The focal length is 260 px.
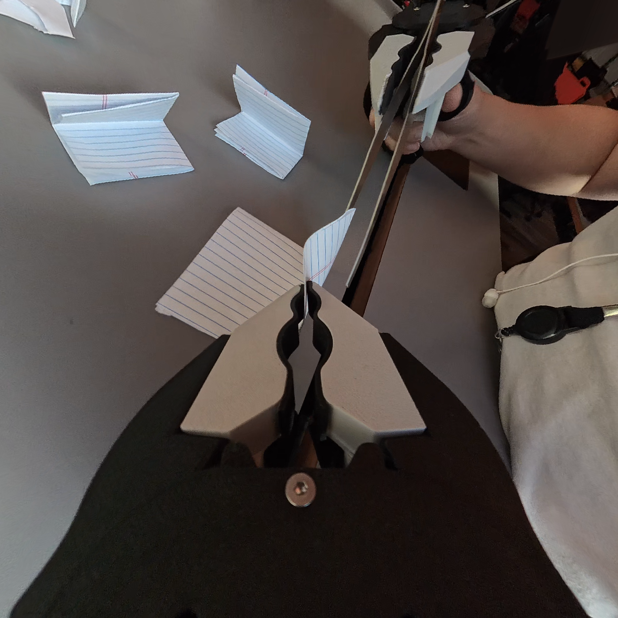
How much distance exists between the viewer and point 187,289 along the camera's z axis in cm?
15.3

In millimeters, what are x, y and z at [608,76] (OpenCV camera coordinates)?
(4793, -3721, 4149)

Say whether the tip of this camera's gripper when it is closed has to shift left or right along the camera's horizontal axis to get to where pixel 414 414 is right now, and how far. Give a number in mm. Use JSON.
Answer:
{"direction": "right", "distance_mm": 28}

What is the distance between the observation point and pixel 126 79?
0.638 feet

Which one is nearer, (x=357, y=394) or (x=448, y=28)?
(x=357, y=394)

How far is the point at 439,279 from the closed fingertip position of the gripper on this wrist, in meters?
0.171

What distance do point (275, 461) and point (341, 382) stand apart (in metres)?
0.089

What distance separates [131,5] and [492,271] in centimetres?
44.3

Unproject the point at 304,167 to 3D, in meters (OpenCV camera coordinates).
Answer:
(-0.004, -0.131, 0.241)

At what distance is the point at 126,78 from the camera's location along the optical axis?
0.195 meters

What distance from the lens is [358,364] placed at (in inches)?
3.26

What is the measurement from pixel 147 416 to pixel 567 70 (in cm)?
392.6

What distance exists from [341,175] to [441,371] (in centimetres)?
20.5

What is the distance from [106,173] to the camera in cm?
15.7

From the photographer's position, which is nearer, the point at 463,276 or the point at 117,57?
the point at 117,57

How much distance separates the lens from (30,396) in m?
0.109

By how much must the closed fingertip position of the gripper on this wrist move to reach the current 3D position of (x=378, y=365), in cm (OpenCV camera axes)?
(2.3, 3.2, -7.0)

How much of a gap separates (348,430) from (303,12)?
1.808 ft

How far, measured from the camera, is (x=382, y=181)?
28.6cm

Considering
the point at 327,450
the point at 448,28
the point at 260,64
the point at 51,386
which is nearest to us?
the point at 51,386

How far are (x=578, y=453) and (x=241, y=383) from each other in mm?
233

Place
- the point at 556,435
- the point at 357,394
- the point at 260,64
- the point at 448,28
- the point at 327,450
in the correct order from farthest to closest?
1. the point at 260,64
2. the point at 448,28
3. the point at 556,435
4. the point at 327,450
5. the point at 357,394

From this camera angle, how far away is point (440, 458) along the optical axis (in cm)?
5.9

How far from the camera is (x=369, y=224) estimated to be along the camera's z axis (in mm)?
247

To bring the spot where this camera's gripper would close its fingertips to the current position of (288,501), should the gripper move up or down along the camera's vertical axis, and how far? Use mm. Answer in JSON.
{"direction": "down", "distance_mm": 51}

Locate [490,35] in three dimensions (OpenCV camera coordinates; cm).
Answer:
(13.6, -20.5, 19.4)

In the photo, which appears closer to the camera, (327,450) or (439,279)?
(327,450)
